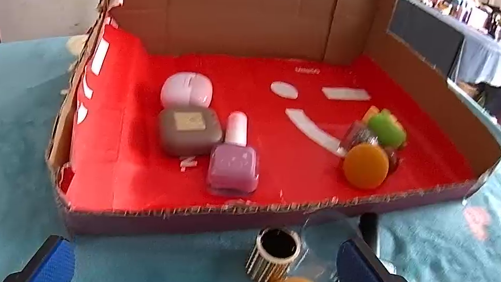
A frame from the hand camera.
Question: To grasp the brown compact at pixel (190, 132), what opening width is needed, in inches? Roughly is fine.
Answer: 2 inches wide.

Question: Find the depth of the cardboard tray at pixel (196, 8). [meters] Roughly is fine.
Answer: Close to 0.35 meters.

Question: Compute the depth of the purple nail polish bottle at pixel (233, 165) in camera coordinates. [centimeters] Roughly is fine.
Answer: 22 centimeters, roughly.

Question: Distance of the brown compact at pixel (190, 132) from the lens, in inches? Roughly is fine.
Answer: 10 inches, roughly.

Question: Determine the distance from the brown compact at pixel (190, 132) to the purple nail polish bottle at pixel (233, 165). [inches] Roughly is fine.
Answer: The distance is about 2 inches.

